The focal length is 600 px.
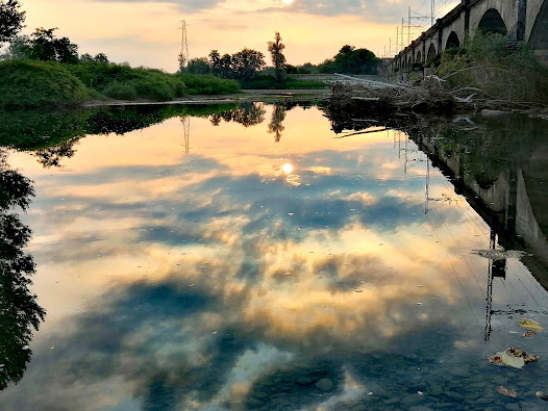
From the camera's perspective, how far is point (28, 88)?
3534 cm

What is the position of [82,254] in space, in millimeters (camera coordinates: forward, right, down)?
(5828, -1850, 472)

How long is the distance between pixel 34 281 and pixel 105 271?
0.60 metres

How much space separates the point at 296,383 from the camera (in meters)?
3.31

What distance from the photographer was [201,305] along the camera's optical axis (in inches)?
175

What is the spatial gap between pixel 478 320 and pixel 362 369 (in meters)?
1.16

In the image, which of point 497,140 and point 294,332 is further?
point 497,140

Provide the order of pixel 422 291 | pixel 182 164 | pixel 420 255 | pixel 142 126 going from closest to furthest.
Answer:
pixel 422 291 < pixel 420 255 < pixel 182 164 < pixel 142 126

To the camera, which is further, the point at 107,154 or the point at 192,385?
the point at 107,154

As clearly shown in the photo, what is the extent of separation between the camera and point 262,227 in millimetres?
6743

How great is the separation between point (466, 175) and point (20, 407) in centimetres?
845

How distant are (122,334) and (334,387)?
1.49 m

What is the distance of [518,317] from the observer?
4236 millimetres

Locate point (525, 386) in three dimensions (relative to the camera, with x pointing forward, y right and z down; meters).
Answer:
(3.29, 1.32, 0.95)

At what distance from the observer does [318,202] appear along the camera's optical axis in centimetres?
816

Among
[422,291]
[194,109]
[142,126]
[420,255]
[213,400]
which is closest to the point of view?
[213,400]

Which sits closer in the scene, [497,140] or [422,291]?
[422,291]

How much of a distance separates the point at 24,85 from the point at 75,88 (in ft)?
12.4

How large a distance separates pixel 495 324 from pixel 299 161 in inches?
329

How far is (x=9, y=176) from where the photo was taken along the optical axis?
409 inches

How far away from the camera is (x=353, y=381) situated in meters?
3.33

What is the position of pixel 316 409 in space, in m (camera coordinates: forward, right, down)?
(3.06, 0.21, 1.01)

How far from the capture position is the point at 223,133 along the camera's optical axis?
19.0 meters
